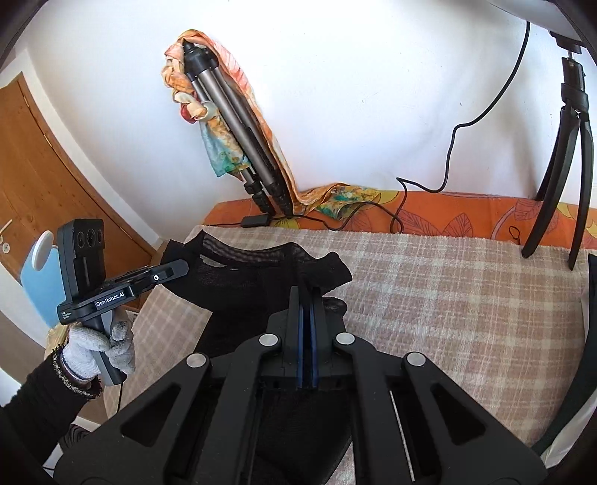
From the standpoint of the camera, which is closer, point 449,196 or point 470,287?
point 470,287

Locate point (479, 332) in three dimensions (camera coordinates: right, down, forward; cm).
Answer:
(15.8, 8.5, 14.5)

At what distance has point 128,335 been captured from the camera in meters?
0.206

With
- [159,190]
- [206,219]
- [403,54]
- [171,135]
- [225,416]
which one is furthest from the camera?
[159,190]

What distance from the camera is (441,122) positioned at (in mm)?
197

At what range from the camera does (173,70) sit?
203 millimetres

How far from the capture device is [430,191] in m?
0.278

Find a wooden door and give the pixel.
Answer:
[44,186]

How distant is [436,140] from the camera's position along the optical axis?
0.219 metres

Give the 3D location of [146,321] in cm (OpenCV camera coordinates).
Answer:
(-33.2, 18.0, 39.2)

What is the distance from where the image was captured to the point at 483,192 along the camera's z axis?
0.231m

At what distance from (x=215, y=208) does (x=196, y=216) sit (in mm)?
239

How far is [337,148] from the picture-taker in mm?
301

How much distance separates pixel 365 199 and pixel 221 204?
40.2 cm

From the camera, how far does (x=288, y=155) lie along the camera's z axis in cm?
34.8

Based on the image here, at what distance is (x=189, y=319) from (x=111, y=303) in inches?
7.68

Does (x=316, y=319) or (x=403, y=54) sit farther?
(x=403, y=54)

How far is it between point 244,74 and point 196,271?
0.257 m
